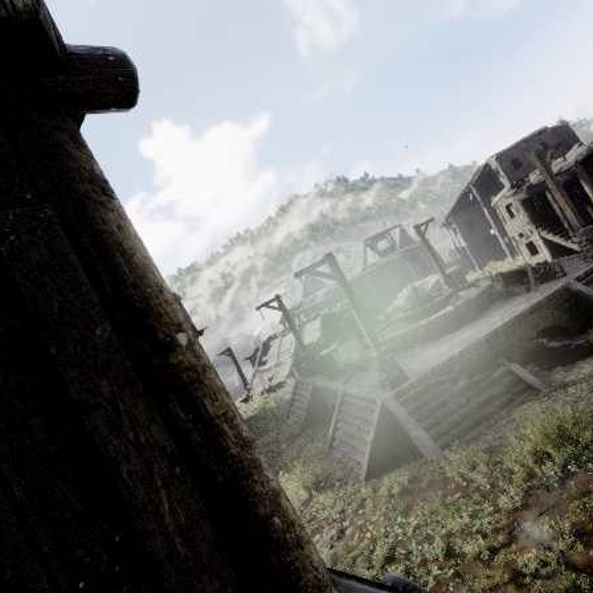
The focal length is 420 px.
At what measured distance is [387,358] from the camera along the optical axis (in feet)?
45.7

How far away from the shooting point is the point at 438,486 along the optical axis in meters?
10.5

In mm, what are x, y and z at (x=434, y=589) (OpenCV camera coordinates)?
(2307, 4857, 7663)

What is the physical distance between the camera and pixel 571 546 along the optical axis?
698 centimetres

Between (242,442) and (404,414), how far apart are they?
11.5 metres

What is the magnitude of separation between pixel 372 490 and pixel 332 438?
171 inches

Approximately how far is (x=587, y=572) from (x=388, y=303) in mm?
41058

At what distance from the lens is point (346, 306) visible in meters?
36.9

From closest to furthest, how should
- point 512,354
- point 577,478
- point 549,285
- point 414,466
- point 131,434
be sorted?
1. point 131,434
2. point 577,478
3. point 414,466
4. point 512,354
5. point 549,285

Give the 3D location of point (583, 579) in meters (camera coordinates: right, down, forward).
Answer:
(4.13, 4.03, 6.61)

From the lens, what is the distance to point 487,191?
41653 millimetres

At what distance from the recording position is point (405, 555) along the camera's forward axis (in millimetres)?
8827

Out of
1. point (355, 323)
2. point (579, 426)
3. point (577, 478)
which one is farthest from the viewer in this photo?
point (355, 323)

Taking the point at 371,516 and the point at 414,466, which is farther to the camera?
the point at 414,466

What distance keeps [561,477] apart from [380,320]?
34.7 meters

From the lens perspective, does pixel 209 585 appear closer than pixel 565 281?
Yes

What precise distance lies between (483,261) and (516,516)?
124 ft

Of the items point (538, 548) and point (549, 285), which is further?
point (549, 285)

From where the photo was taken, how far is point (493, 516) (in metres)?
8.58

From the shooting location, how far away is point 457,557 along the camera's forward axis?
807 cm

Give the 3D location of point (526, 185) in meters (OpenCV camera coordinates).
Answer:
(13.65, -6.67, 24.88)

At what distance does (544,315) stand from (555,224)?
51.9 ft

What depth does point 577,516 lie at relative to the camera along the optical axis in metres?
7.57
